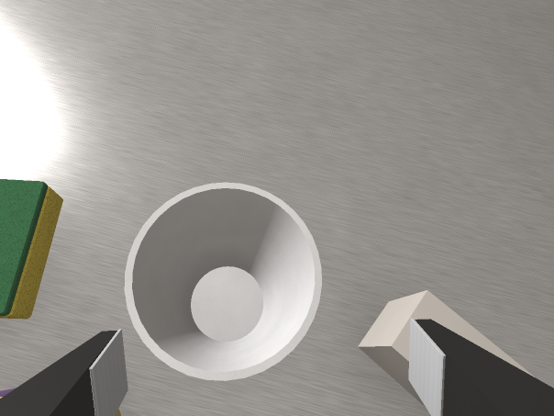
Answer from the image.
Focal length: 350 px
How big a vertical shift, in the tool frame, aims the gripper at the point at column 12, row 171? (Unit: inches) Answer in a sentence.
On the wrist cam picture, the point at column 12, row 171 is away from where the fingers aim, vertically, by 1.2 inches up.
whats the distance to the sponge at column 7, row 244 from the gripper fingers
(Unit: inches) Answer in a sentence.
Measured at the fingertips, my distance to the sponge at column 7, row 244 is 8.3 inches.
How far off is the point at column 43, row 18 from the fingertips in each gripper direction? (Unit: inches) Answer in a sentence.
My fingers reach the point at column 43, row 18 once I move 8.4 inches left, 6.8 inches up and 11.2 inches forward.
